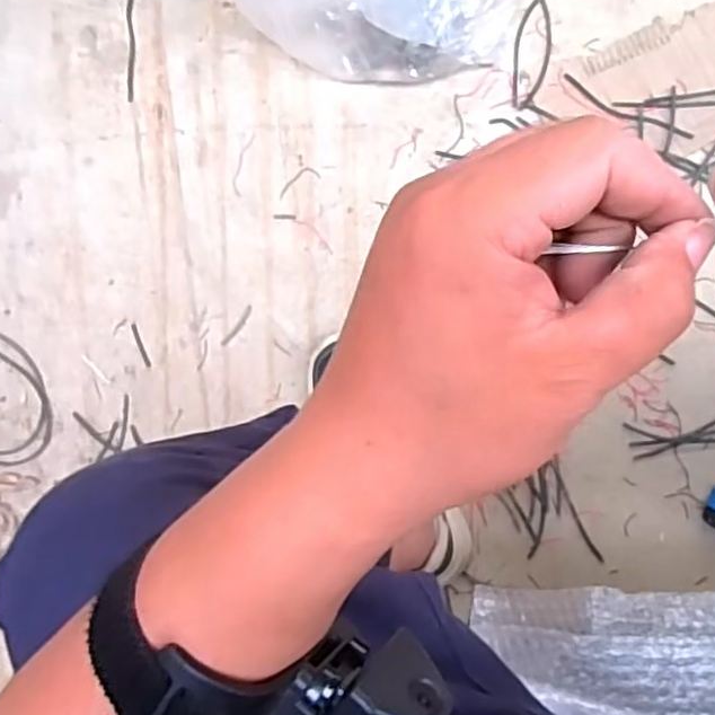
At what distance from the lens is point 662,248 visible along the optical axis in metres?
0.168

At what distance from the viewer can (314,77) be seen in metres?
0.807

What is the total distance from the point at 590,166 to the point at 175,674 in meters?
0.169

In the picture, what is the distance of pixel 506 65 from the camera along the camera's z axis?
0.735 m

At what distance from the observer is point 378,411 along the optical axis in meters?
0.175

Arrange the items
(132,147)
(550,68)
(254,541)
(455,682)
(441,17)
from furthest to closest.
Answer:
(132,147) → (550,68) → (441,17) → (455,682) → (254,541)

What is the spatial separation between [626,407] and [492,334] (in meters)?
0.596

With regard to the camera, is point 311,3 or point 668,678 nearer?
point 668,678

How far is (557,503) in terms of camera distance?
0.719m

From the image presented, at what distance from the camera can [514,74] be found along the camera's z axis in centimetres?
73.7

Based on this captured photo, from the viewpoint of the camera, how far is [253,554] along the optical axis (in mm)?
192

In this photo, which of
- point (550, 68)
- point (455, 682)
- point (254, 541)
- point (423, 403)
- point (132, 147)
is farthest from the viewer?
point (132, 147)

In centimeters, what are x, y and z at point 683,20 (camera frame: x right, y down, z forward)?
(33.3, -34.2, 69.4)

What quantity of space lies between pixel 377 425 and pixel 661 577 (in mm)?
628

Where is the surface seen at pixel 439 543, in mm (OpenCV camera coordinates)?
(79, 174, 666)

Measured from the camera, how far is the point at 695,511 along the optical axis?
680 mm

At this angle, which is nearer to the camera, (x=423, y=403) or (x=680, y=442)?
(x=423, y=403)

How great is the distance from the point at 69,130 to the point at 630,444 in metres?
0.722

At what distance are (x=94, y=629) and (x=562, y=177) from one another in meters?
0.180

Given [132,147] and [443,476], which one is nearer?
[443,476]

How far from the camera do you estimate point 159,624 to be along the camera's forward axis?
20.7 cm

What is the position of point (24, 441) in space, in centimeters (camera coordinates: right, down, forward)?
(-37.6, 9.8, 89.4)

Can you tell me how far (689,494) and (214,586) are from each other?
0.618 meters
